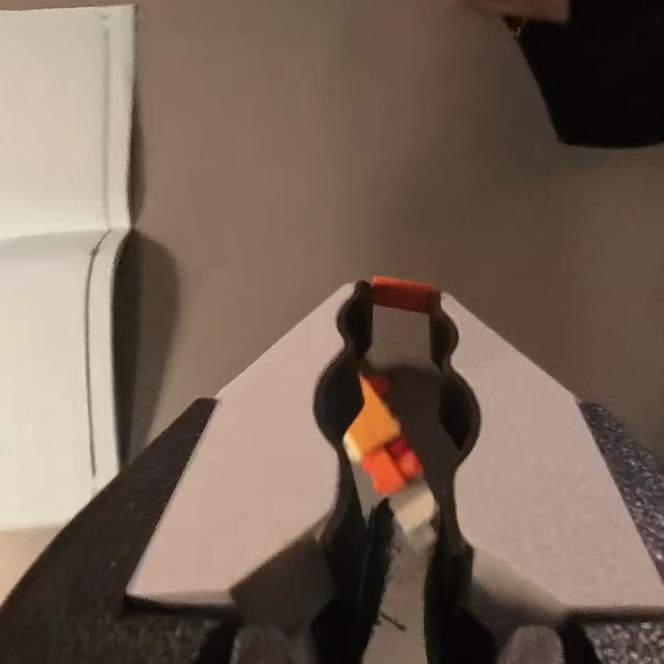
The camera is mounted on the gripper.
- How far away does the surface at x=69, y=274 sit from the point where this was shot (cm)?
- 22.7 cm
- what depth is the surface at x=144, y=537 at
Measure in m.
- 0.073 m
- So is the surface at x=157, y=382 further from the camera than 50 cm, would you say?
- no
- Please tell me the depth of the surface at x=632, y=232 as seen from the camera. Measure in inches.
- 9.4 in
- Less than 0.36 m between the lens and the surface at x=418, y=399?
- yes
